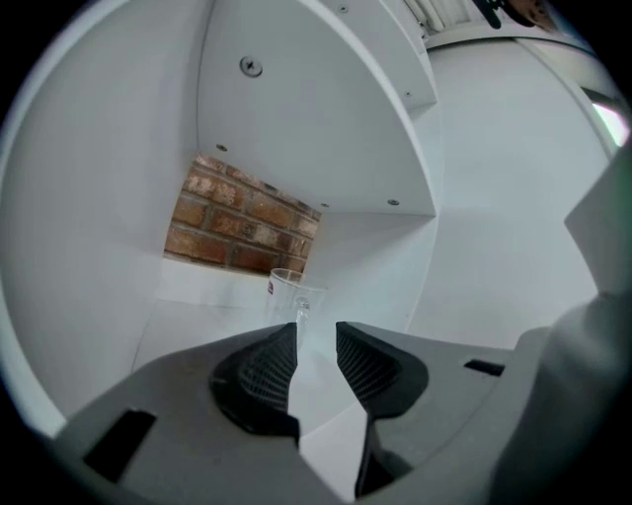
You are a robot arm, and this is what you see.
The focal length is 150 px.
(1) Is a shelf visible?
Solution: Yes
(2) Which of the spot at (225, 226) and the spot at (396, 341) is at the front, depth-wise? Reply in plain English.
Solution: Closer: the spot at (396, 341)
